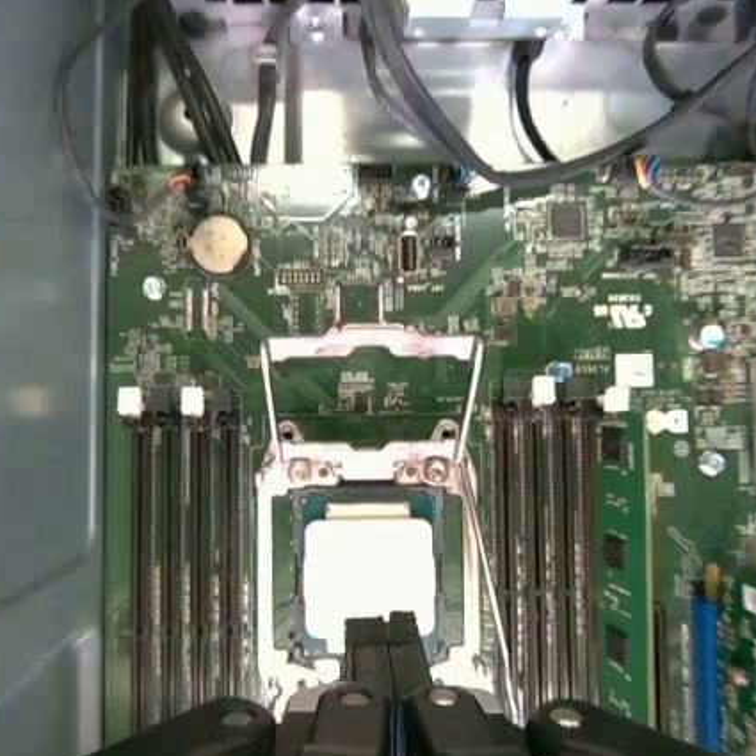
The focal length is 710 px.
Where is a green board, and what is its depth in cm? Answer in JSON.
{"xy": [589, 278], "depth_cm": 24.9}
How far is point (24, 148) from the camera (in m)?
0.187
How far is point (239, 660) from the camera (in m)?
0.239
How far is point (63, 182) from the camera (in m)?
0.216
